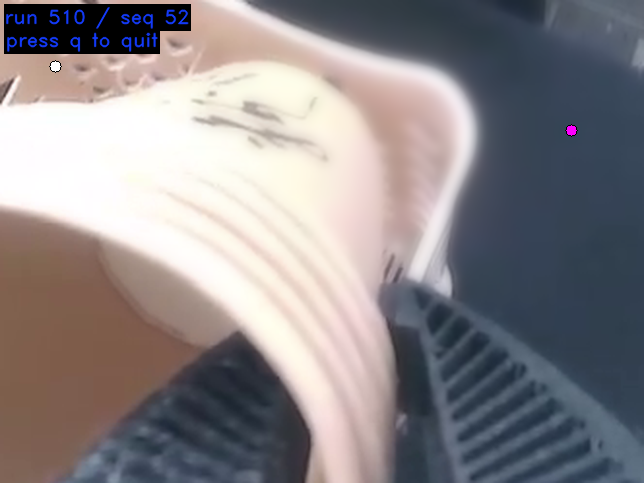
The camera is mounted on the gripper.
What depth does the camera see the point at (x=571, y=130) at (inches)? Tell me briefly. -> About 15.1 inches from the camera.
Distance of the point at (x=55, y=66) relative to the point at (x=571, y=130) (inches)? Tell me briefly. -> Around 8.8 inches, point to point.
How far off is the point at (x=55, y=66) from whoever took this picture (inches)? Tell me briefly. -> The point at (x=55, y=66) sits about 10.7 inches away.
